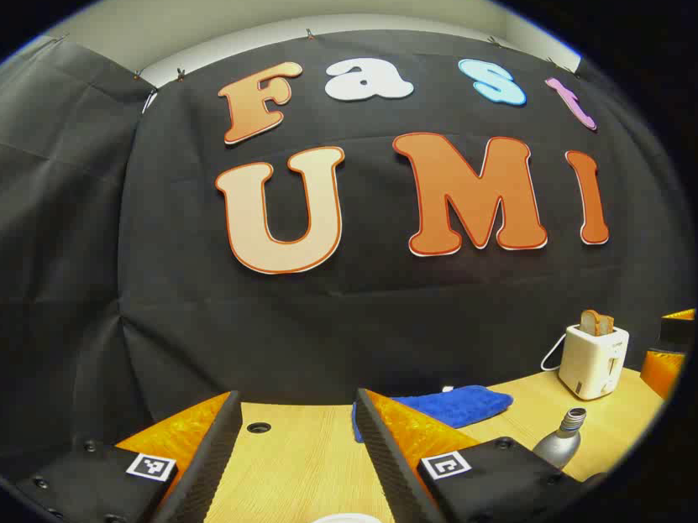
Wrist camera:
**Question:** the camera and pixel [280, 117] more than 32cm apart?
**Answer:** Yep.

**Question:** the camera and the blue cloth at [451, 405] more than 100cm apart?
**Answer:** Nope.

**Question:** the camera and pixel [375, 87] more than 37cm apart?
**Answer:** Yep.

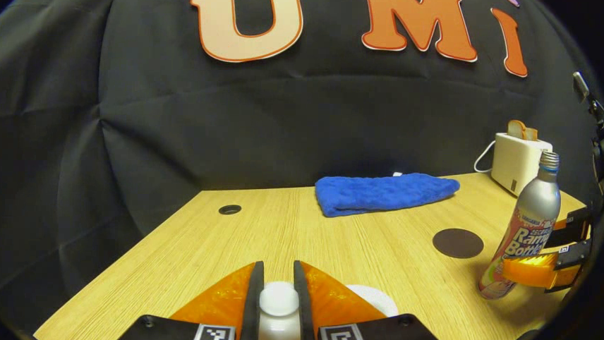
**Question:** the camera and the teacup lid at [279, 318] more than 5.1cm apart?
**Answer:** Yep.

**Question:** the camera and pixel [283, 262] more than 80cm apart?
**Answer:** Nope.

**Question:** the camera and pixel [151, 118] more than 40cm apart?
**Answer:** Yep.

